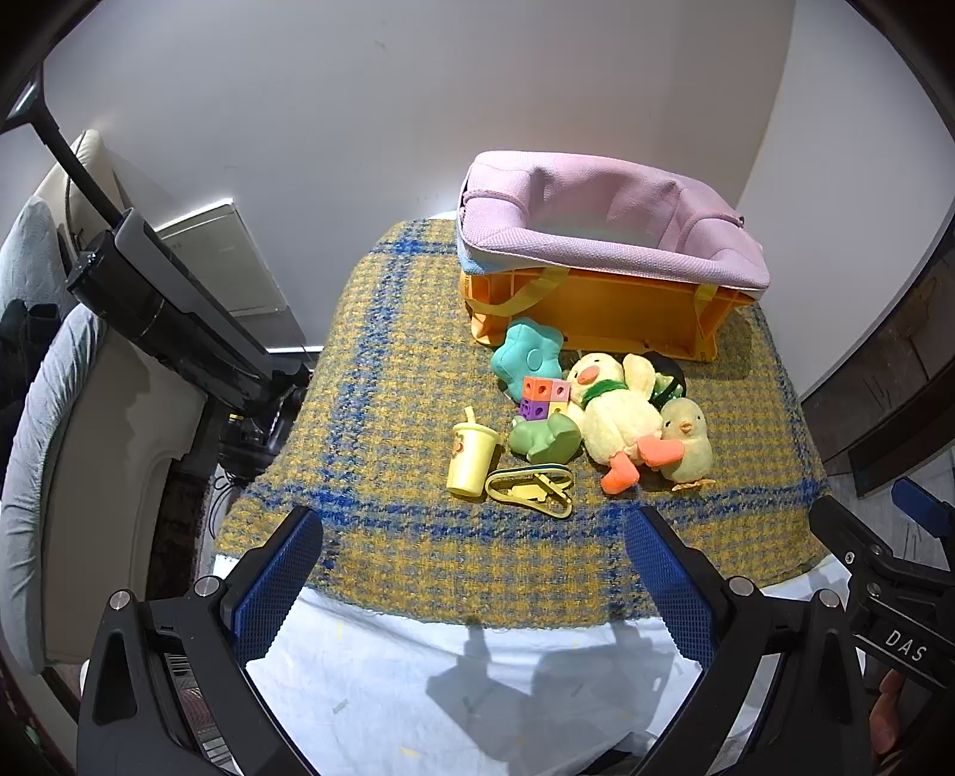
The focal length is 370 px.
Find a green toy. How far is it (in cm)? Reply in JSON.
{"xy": [552, 440], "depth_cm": 28.8}
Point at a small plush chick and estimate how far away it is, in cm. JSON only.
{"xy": [684, 421], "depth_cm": 26.9}
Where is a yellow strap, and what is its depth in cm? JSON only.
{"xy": [529, 295], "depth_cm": 31.3}
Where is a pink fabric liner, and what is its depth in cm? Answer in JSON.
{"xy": [515, 195], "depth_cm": 29.9}
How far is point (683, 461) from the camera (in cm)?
26.9
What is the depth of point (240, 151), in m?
0.410
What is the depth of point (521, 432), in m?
0.307
